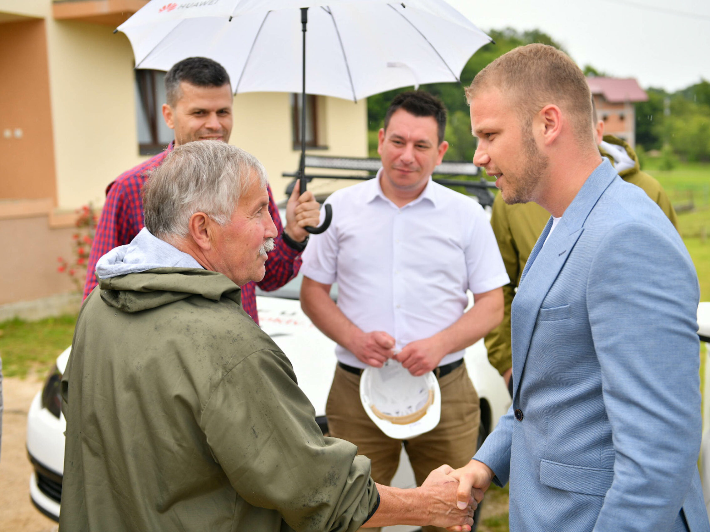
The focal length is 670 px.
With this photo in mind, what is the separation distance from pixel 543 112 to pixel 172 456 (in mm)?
1237

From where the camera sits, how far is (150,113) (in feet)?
37.3

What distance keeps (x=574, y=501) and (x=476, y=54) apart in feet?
128

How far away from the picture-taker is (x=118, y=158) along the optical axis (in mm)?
10667

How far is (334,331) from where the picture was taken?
126 inches

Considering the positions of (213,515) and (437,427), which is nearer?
(213,515)

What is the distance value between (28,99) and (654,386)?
10382 millimetres

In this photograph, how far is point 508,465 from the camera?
2221 millimetres

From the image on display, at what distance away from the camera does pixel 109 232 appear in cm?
274

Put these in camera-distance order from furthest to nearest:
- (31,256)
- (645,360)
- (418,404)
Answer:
(31,256) > (418,404) > (645,360)

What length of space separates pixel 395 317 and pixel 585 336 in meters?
1.69

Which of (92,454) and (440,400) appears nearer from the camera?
(92,454)

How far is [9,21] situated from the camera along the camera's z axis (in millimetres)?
9720

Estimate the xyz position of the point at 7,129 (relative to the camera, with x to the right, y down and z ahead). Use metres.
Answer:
(-5.18, -2.03, 10.02)

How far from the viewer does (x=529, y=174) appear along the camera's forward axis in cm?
177

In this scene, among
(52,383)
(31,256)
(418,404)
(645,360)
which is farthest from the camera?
(31,256)

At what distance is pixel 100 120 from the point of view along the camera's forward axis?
10372mm

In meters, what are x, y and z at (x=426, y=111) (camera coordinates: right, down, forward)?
(0.36, -0.77, 3.32)

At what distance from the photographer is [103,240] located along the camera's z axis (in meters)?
2.74

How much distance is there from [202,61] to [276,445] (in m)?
2.05

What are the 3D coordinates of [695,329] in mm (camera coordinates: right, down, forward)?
(740, 138, 1447)

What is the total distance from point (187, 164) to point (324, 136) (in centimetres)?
1320

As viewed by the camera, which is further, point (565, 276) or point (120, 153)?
point (120, 153)
